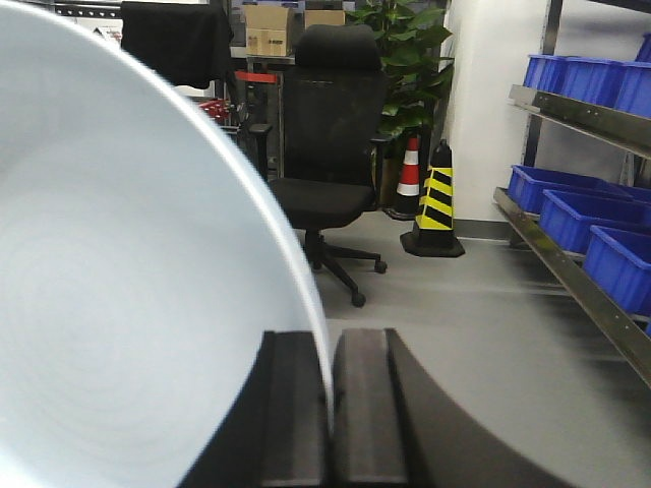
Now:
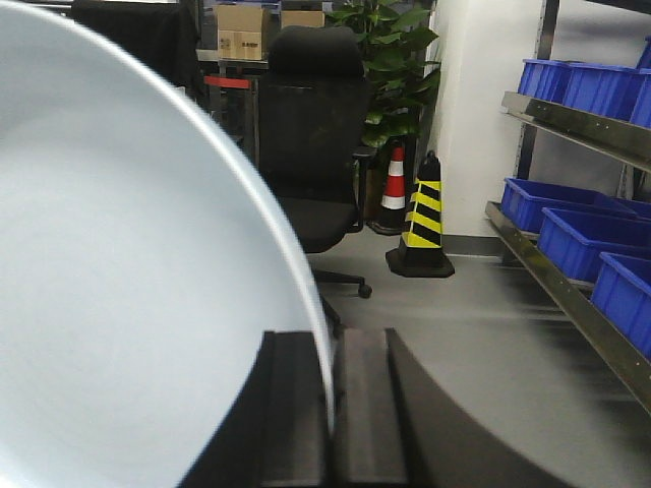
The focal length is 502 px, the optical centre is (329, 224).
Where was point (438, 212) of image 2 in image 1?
[450, 197]
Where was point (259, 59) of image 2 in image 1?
[284, 55]
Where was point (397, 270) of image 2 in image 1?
[411, 251]
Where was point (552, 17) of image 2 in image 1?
[556, 16]
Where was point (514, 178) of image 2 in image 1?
[520, 165]
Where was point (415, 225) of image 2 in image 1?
[428, 208]
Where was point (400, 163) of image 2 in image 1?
[415, 152]
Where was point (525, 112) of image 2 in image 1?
[530, 103]
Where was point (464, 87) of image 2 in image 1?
[474, 81]
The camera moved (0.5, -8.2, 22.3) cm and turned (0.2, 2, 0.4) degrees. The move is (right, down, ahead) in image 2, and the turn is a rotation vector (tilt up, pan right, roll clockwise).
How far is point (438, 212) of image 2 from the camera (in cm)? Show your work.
Match in image 1: (450, 197)
Lens distortion: small
Without the rotation = (450, 197) rotated by (-0.2, -2, -0.4) degrees = (431, 198)
Disparity in y = 198 - 212 = -14 px
Pixels from centre = 198 - 224 = -26 px
Depth = (focal length · move down - pixels from centre · move ahead) / disparity = (502 · (-8.2) - (-26) · 22.3) / (-14) = (-4116.4 - (-579.8)) / (-14) = -3536.6 / (-14) = 252.6 cm
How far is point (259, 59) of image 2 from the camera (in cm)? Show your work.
Match in image 1: (284, 55)
Lens distortion: small
Without the rotation = (284, 55) rotated by (-0.2, -2, -0.4) degrees = (265, 57)
Disparity in x = 265 - 259 = 6 px, too small to triangulate
Depth by eye ≈ 309.9 cm
